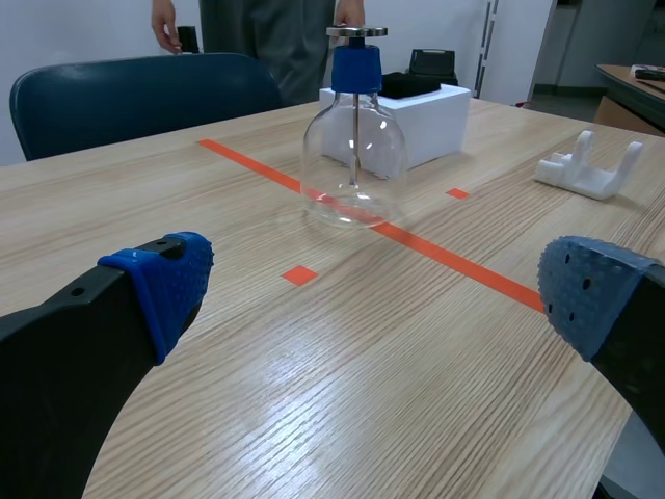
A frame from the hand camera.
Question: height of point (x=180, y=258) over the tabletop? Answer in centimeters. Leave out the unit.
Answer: 12.5

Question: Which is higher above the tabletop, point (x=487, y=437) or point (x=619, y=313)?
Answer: point (x=619, y=313)

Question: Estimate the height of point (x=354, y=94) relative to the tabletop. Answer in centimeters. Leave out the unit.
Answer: 11.1

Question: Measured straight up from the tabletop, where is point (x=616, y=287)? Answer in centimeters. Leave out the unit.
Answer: 13.1

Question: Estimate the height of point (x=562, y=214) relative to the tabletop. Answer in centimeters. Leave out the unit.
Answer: 0.0

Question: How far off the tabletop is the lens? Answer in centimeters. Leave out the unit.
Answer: 17.8

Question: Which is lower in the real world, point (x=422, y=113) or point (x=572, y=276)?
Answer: point (x=422, y=113)

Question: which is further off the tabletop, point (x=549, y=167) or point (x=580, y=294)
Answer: point (x=580, y=294)

